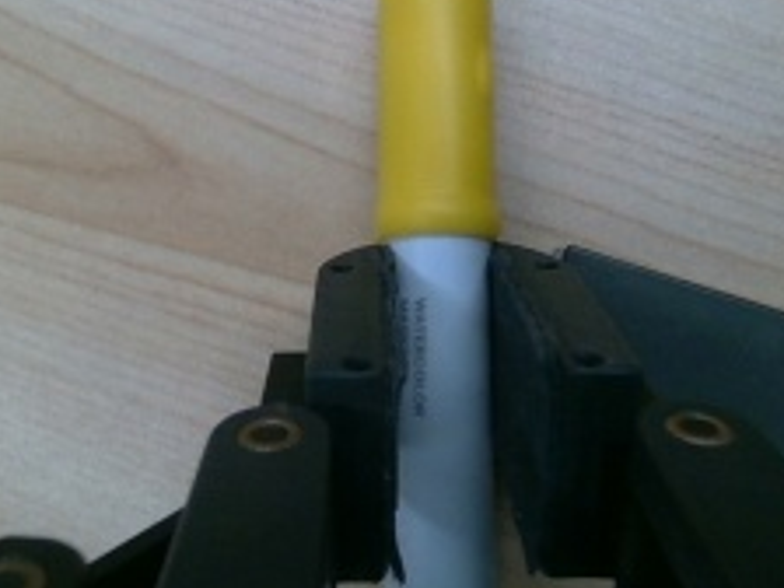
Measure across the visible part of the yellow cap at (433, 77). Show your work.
Real size ~ 1.3 cm
Edges: (379, 77), (491, 77)
Size in the image = 491 - 379 = 112 px
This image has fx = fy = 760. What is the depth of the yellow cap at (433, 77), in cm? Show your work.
Distance = focal length * real size / size in the image = 760 * 1.3 / 112 = 8.8 cm
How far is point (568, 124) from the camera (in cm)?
11.8
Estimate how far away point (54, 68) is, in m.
0.120
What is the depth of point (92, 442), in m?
0.112
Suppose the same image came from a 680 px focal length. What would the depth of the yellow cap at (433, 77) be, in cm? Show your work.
Distance = focal length * real size / size in the image = 680 * 1.3 / 112 = 7.9 cm
